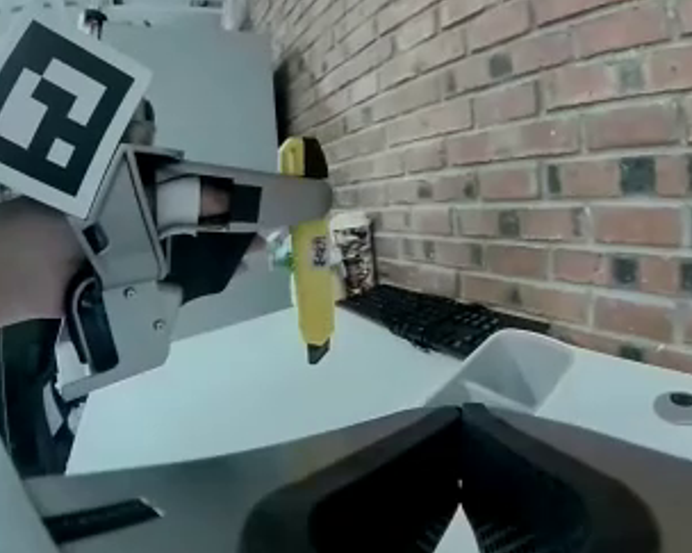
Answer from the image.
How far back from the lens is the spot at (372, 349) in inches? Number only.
20.8

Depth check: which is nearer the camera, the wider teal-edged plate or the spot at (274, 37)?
Can't see any wider teal-edged plate

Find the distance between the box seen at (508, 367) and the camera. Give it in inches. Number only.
11.7

